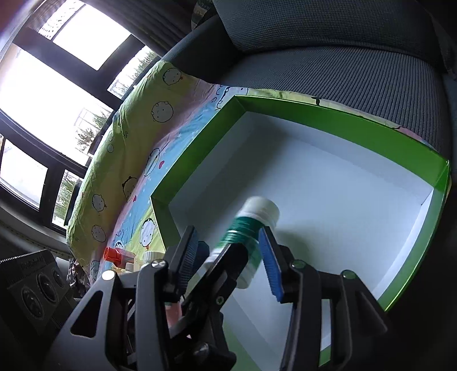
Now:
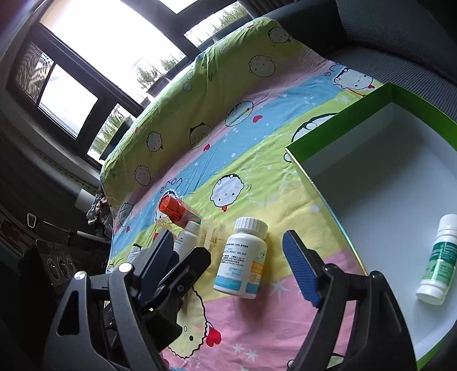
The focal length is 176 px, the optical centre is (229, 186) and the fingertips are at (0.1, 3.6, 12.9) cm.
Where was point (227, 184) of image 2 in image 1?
[147, 227]
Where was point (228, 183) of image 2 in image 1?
[147, 227]
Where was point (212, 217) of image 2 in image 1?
[142, 256]
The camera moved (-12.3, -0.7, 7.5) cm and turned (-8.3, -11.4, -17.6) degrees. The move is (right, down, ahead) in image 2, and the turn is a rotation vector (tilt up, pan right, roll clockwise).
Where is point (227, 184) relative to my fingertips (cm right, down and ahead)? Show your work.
Same point in image 1: (147, 227)
Lens distortion: too large to triangulate
Estimated depth ≈ 33.6 cm
Right of the camera = (x - centre x) · depth / focal length = (227 - 229) · 33.6 / 176 = -0.4 cm
Down from the camera = (y - centre y) · depth / focal length = (184 - 186) · 33.6 / 176 = -0.4 cm
Offset = (right, down, depth) - fingertips = (-0.4, -0.4, 33.6) - (0.1, 3.6, 12.9) = (-0.5, -4.0, 20.7) cm
Would the fingertips close on that exact spot? no
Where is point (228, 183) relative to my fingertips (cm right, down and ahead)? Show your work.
Same point in image 1: (147, 227)
Lens distortion: too large to triangulate
Estimated depth ≈ 33.4 cm
Right of the camera = (x - centre x) · depth / focal length = (228 - 229) · 33.4 / 176 = -0.2 cm
Down from the camera = (y - centre y) · depth / focal length = (183 - 186) · 33.4 / 176 = -0.6 cm
Offset = (right, down, depth) - fingertips = (-0.2, -0.6, 33.4) - (0.1, 3.6, 12.9) = (-0.3, -4.2, 20.5) cm
Would the fingertips close on that exact spot? no
